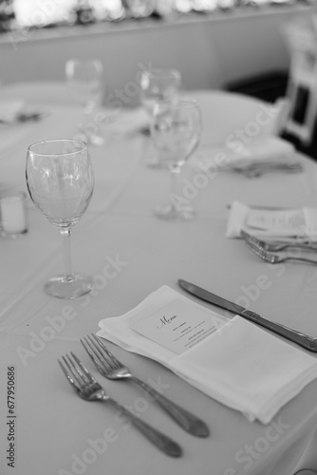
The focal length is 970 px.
(1) How far is the blurred glassware in background near <176, 148> from where the picture was taken? Round it.
Solution: 1.4 metres
(2) What is the distance between the camera and the empty wine glass near <62, 200>? Round it.
Solution: 1.1 metres
(3) Depth-wise, the dinner fork near <124, 372> or the spot at pixel <93, 238>: which comes first?
Solution: the dinner fork near <124, 372>
(4) the depth at the fork handle near <176, 411>? Round it.
Solution: 0.9 metres
(5) I'd like to know the distance between the dinner fork near <124, 372> and the empty wine glass near <62, 200>. Round it.
Solution: 0.2 metres
(6) Which has more distance from the camera: the spot at pixel <143, 143> or the spot at pixel <154, 349>?
Solution: the spot at pixel <143, 143>
(7) Could you work out the distance between the blurred glassware in background near <176, 148> and the fork handle near <176, 411>? Round it.
Solution: 0.6 metres
